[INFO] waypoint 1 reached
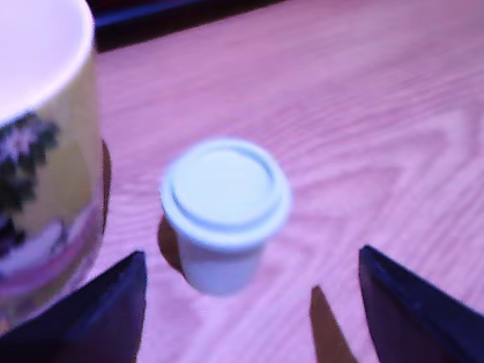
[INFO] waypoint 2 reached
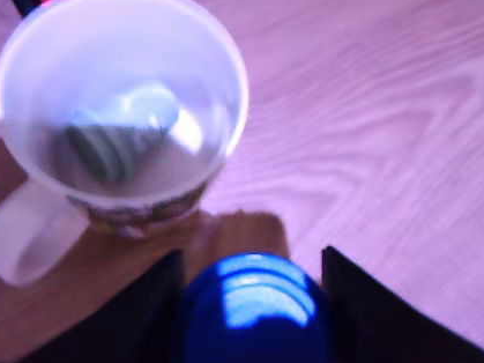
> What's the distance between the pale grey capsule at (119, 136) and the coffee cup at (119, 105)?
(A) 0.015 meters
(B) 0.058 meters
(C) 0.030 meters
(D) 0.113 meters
(A) 0.015 meters
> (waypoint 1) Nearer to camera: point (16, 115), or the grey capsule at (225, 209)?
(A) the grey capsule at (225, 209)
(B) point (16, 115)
(B) point (16, 115)
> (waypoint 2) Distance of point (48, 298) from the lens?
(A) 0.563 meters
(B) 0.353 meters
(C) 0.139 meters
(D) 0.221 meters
(D) 0.221 meters
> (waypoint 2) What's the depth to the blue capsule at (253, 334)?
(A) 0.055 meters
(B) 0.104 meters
(B) 0.104 meters
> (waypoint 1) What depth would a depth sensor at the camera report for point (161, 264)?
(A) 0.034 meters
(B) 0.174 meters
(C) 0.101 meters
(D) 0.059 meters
(B) 0.174 meters
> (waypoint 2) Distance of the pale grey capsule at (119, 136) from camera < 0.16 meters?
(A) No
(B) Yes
(A) No
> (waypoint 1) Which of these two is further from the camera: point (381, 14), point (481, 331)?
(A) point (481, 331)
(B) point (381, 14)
(B) point (381, 14)
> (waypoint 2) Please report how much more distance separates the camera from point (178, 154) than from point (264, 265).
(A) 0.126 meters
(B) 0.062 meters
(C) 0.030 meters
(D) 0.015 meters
(A) 0.126 meters
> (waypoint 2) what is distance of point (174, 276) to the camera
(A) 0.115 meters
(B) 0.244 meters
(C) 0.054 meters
(A) 0.115 meters
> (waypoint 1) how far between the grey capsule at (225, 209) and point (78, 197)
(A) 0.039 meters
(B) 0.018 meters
(A) 0.039 meters
